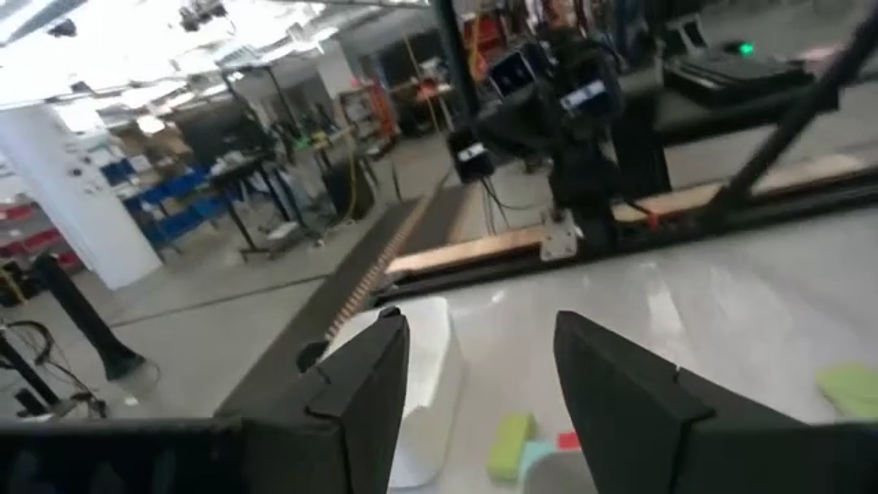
> How far is the yellow-green block at <516, 426> from the fingertips, broken down into sideways, up-down and forward-back (cm)? Positive means left and up and forward.
(-5.6, -23.1, +22.8)
